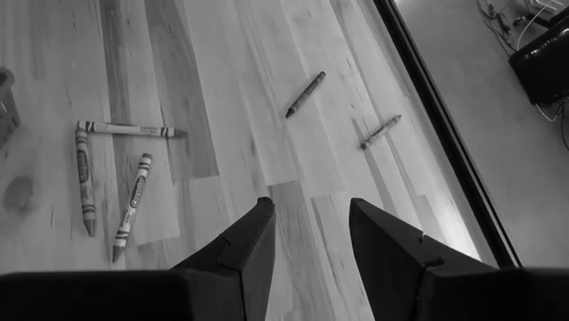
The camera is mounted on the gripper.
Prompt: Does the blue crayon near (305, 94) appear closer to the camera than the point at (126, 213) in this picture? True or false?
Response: false

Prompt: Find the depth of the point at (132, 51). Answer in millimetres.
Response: 300

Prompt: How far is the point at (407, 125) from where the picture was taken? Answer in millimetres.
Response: 405

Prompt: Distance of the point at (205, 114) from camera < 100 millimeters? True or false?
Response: false

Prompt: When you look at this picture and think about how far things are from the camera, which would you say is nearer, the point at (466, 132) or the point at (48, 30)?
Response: point at (48, 30)

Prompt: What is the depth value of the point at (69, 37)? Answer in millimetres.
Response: 281

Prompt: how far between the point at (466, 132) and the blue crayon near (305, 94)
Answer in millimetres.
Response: 1928

